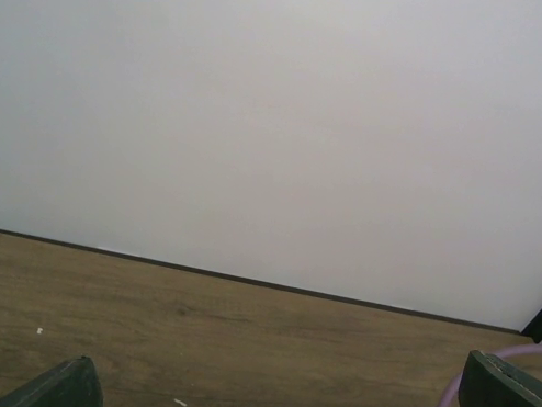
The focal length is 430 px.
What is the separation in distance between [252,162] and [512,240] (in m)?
0.52

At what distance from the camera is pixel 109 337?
1.695 feet

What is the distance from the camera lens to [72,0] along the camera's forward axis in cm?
51.2

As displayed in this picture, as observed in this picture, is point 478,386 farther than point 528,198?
No

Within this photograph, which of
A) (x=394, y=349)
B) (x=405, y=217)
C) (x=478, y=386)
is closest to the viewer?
(x=478, y=386)

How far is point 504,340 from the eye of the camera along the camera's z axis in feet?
2.72

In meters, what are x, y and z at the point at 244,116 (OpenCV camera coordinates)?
(-0.037, -0.120, 0.608)

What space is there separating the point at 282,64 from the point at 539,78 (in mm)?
390

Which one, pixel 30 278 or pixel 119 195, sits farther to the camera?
pixel 119 195

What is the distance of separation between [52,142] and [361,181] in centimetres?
45.3

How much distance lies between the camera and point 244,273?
74.1cm

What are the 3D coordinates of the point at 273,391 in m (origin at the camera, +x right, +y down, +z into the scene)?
(0.003, 0.237, 0.530)

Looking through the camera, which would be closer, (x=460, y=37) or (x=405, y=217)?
(x=460, y=37)

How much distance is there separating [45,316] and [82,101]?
27.5cm

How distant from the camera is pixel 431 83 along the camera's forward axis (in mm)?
621

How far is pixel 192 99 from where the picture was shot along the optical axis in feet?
1.92

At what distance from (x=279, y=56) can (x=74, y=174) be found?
0.33 metres

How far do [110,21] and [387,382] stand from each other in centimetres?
61.0

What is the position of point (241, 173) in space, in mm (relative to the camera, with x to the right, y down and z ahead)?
(-43, -44, 649)

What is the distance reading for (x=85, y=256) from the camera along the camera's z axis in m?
0.63

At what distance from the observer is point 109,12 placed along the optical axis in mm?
523

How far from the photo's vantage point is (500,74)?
627mm

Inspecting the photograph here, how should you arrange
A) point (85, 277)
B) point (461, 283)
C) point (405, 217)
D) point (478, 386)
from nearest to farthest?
1. point (478, 386)
2. point (85, 277)
3. point (405, 217)
4. point (461, 283)
